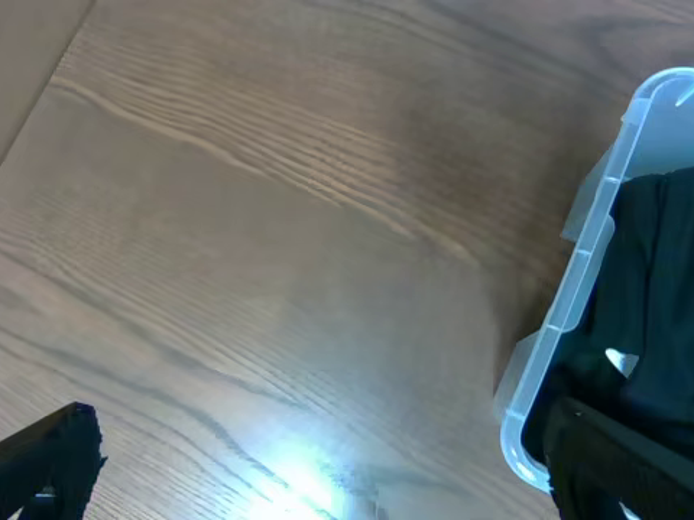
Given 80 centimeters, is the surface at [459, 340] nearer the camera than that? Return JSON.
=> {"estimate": true}
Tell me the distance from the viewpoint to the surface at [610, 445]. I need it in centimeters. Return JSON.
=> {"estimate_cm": 7.2}
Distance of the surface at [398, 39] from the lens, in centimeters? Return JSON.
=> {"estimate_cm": 48.4}
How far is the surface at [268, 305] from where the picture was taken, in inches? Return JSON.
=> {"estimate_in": 17.5}
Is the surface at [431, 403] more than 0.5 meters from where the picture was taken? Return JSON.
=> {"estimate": false}
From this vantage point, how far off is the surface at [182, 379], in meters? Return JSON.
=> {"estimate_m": 0.437}
